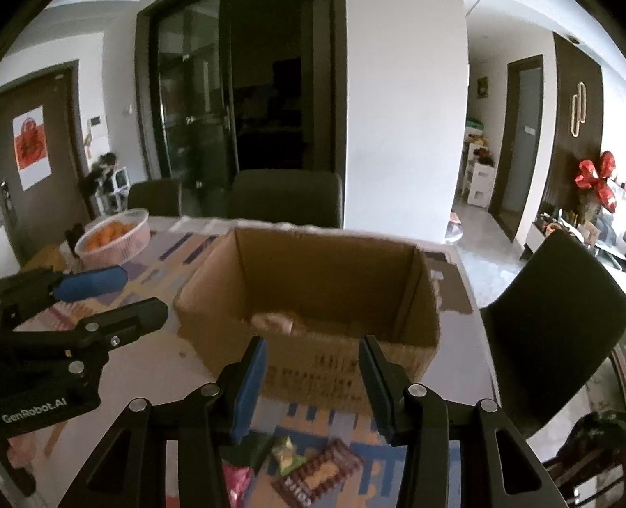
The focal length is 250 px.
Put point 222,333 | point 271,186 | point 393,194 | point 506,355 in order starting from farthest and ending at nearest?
1. point 393,194
2. point 271,186
3. point 506,355
4. point 222,333

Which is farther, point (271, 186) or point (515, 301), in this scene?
point (271, 186)

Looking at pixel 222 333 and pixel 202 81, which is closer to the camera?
pixel 222 333

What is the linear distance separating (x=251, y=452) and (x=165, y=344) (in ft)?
0.738

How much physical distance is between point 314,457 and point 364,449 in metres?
0.056

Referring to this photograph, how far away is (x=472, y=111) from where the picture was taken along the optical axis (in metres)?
3.110

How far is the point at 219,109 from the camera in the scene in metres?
1.396

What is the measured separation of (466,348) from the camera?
0.316 meters

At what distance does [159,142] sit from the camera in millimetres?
1612

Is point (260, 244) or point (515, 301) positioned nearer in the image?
point (260, 244)

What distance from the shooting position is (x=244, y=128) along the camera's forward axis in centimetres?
150.4

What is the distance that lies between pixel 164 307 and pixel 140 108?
6.969ft

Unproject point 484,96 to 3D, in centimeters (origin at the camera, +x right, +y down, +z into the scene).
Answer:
(258.6, -246.8, 262.4)

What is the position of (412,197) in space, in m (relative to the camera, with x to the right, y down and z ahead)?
(0.535, -0.312, 1.279)

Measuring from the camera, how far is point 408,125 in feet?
3.559

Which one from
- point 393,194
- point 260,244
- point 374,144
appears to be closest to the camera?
point 260,244

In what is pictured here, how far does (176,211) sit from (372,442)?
2.878 feet

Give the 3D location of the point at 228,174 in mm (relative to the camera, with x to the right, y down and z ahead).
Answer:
(-591, -564, 1649)

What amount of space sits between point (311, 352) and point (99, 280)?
0.166 meters

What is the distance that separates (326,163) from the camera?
145.2cm

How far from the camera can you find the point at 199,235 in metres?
0.638

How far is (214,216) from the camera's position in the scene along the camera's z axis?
6.225 feet

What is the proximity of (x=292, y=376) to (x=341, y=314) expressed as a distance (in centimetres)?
15.4
